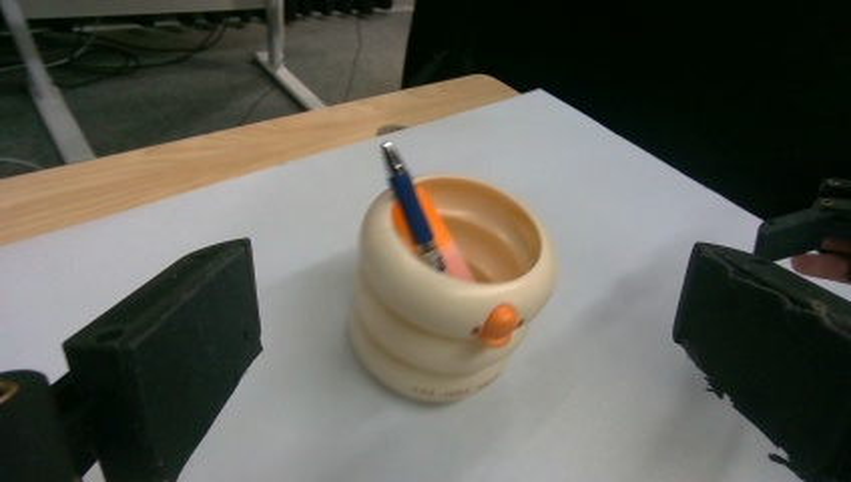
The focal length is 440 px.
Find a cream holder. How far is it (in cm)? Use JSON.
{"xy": [432, 342], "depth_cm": 21.1}
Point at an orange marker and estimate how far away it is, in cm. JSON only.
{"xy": [452, 260], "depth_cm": 23.9}
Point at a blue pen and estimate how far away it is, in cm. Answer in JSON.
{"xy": [400, 179], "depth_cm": 21.5}
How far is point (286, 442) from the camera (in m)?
0.22
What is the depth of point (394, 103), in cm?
54.1
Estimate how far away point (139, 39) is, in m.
1.76
